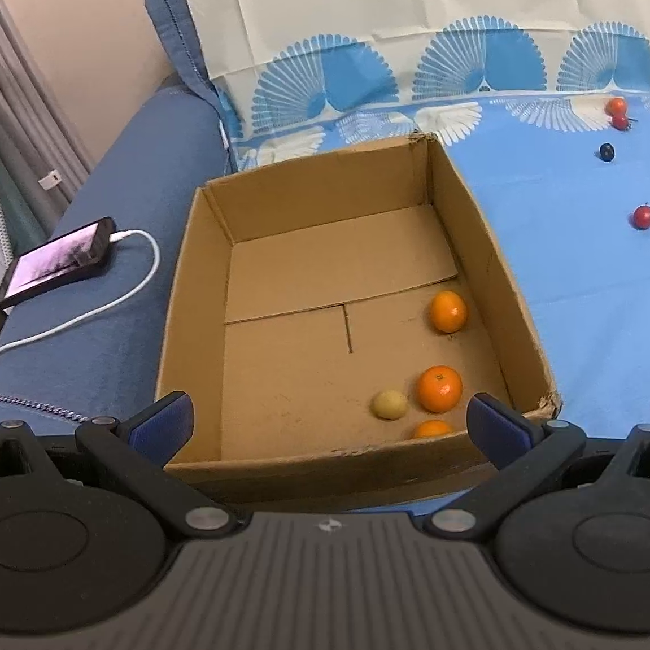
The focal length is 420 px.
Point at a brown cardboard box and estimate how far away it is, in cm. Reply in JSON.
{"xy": [311, 270], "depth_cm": 49.1}
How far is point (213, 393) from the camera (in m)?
0.389
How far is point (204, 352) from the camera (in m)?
0.394
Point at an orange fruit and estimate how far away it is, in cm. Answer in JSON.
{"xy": [440, 385], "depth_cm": 33.2}
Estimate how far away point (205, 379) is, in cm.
38.0
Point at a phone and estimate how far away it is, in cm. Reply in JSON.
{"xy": [79, 255], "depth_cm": 37.2}
